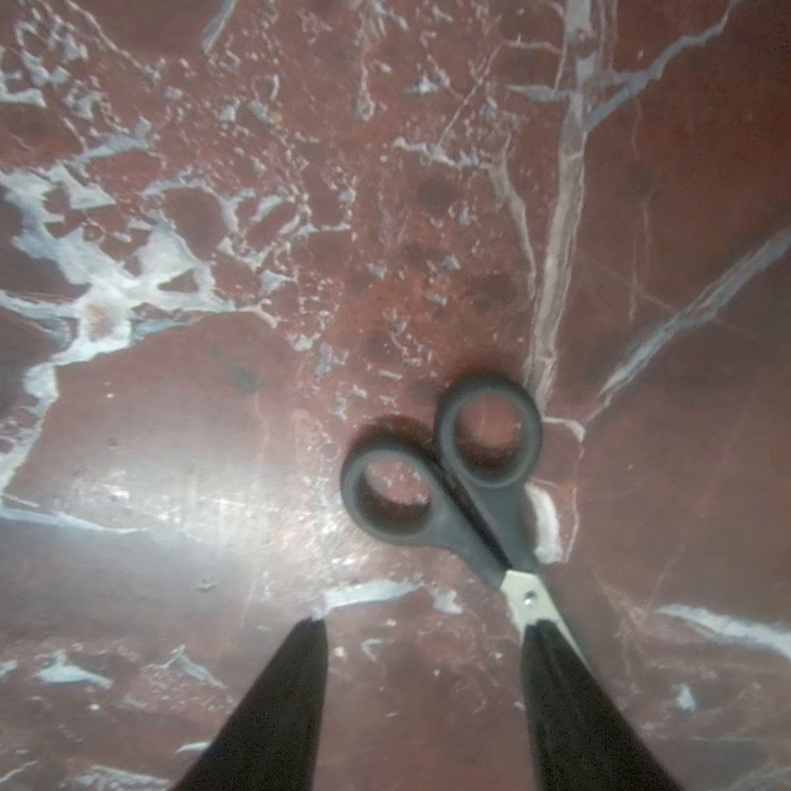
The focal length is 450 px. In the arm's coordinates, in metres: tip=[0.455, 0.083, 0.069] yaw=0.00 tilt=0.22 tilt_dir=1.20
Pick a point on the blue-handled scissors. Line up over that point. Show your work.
Blue-handled scissors: at (469, 520)
Spot straight below the gripper: (411, 510)
Error right in the picture ≈ 0.018 m
Error up in the picture ≈ 0.000 m
Picture right, in the arm's axes = (cos(yaw), sin(yaw)) = (cos(0.00), sin(0.00)) = (1.000, 0.000)
Picture up, in the arm's axes = (-sin(yaw), cos(yaw)) = (0.000, 1.000)
Move = error right × picture right + error up × picture up = 0.018 × (1.000, 0.000) + 0.000 × (0.000, 1.000) = (0.018, 0.000) m
New position = tip + move = (0.455, 0.083) + (0.018, 0.000) = (0.473, 0.083) m
Length of the move = √(0.018² + 0.000²) = 0.018 m
Lined up before the move (within 0.02 m)? 0.018 < 0.02, so yes
